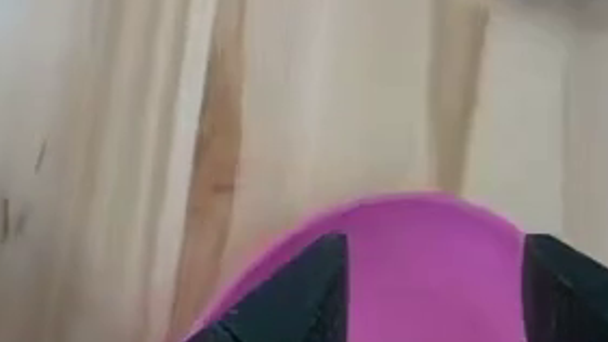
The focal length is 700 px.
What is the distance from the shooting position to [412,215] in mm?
257

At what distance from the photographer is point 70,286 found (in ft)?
0.69

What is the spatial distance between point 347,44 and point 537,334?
19.0 centimetres

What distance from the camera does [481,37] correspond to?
0.30 metres

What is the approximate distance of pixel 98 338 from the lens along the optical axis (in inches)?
8.39

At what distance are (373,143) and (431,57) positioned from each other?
0.165 feet

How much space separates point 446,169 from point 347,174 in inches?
1.93

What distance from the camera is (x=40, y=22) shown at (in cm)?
21.6

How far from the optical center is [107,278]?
21.6 centimetres

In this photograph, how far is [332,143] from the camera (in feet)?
0.85

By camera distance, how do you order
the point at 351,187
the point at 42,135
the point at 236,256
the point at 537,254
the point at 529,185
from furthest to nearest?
the point at 529,185, the point at 351,187, the point at 236,256, the point at 42,135, the point at 537,254

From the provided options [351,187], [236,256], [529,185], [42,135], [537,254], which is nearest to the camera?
[537,254]

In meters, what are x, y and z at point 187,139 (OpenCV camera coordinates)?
(-0.037, -0.010, 0.234)

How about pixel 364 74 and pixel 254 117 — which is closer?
pixel 254 117

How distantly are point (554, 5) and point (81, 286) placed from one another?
0.25 meters

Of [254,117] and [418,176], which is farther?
[418,176]

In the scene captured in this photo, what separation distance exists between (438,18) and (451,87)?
0.100ft

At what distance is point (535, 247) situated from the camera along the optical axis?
0.10 metres

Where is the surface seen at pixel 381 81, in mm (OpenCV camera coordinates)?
(31, -36, 275)

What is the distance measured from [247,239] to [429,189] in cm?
8.1

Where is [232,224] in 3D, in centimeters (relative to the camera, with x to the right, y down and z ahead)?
(-2.3, 1.7, 23.8)

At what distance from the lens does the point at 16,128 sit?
21.0 cm
